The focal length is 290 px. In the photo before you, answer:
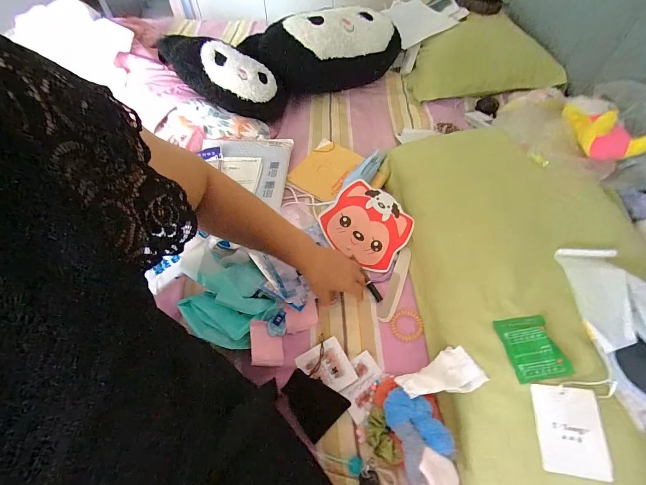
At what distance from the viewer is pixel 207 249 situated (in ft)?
1.625

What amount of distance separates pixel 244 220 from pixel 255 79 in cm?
48.2

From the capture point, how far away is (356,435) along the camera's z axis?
16.65 inches

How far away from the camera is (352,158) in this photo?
704mm

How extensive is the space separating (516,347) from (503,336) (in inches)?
0.79

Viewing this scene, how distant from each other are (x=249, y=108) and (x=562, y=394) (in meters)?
0.800

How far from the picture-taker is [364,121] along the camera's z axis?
88.5cm

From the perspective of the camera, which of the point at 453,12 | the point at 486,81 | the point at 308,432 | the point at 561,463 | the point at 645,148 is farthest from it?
the point at 453,12

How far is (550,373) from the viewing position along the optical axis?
0.381 m

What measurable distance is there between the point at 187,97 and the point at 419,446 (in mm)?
872

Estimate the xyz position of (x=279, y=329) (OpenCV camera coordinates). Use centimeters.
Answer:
(-7.4, 14.8, 49.9)

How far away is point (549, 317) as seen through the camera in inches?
16.77

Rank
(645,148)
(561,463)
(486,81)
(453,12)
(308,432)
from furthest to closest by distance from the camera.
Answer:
1. (453,12)
2. (486,81)
3. (645,148)
4. (308,432)
5. (561,463)

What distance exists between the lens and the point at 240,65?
0.691m

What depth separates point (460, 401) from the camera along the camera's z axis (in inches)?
15.94

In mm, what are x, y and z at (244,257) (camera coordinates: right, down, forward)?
(-146, 28, 541)

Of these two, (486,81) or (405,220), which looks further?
(486,81)

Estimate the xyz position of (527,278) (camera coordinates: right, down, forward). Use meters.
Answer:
(0.328, 0.057, 0.469)

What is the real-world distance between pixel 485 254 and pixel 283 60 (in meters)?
0.789

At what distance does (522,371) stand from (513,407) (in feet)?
0.155

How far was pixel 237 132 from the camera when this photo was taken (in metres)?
0.729
